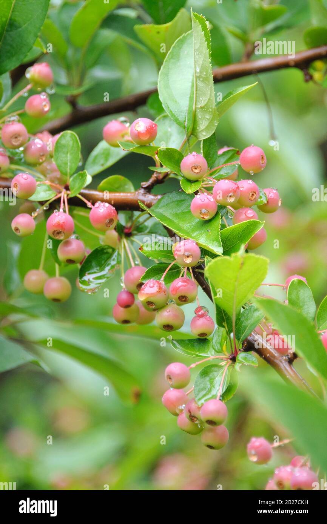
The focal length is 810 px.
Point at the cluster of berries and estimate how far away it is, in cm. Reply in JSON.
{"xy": [192, 411], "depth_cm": 25.7}
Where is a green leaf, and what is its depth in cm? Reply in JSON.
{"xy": [185, 220], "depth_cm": 26.4}
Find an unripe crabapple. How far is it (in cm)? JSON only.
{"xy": [103, 216], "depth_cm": 27.0}
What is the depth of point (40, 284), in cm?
33.0
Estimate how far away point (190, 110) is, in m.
0.269
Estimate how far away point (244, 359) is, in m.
0.255
